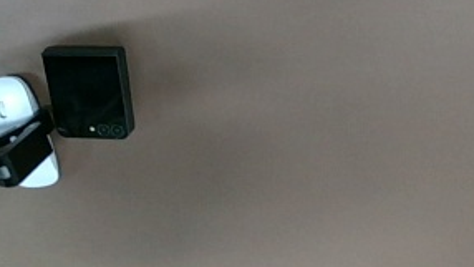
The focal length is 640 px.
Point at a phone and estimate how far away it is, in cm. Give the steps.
Position in the image: (87, 77)
Endpoints: (83, 46), (93, 139)
Size in the image = √((93 - 83)² + (139 - 46)²) = 94 px
True size ≈ 8.6 cm
Distance from the camera = focal length × true size / size in the image = 640 × 8.6 / 94 = 58.6 cm
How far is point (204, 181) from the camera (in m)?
0.585
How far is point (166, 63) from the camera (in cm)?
55.2
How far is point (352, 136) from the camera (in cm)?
54.3
